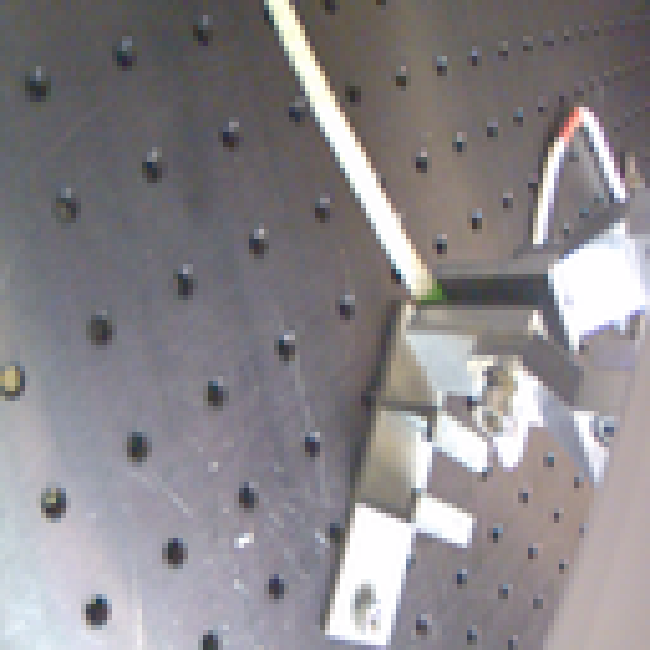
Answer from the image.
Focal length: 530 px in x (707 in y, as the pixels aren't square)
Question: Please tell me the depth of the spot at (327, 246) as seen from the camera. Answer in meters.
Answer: about 0.163 m

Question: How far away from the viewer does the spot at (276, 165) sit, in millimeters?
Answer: about 153 mm

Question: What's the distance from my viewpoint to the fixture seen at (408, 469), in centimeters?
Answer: about 17.7 cm

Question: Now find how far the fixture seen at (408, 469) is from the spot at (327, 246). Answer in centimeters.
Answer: about 6.3 cm

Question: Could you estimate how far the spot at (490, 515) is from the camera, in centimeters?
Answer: about 20.8 cm

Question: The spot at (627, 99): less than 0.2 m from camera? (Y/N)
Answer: N

